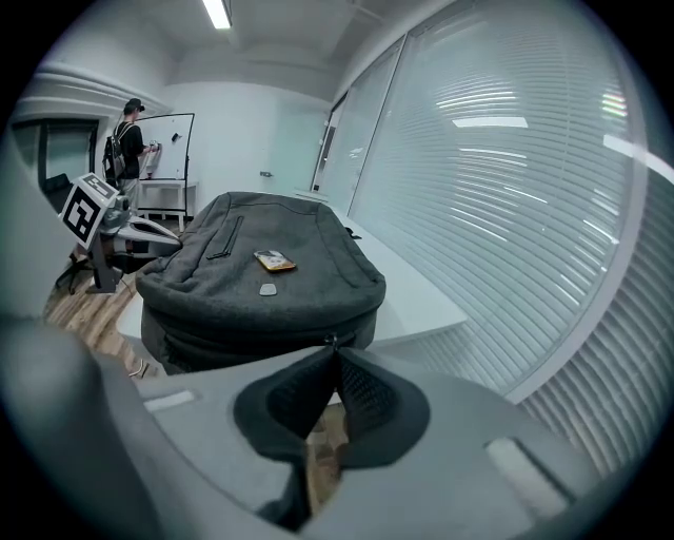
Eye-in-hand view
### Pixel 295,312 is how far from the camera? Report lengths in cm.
About 11.5 cm from the camera.

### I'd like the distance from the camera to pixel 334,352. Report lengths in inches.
About 4.1 in from the camera.

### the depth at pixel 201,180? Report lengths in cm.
Roughly 200.5 cm from the viewpoint.

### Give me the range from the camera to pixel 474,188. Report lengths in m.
Estimated at 0.330 m.

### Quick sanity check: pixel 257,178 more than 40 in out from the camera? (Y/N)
Y

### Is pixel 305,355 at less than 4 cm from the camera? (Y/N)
N

